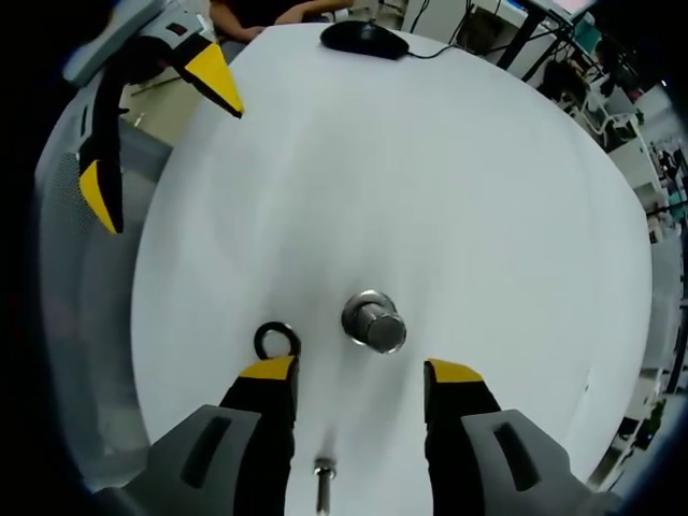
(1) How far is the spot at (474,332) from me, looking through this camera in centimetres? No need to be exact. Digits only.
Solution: 16
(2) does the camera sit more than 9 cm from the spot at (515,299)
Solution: yes
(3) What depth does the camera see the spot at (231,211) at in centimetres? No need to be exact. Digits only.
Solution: 16
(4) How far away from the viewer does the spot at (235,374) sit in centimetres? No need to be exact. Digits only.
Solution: 15
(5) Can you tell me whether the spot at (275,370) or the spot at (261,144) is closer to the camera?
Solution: spot at (275,370)
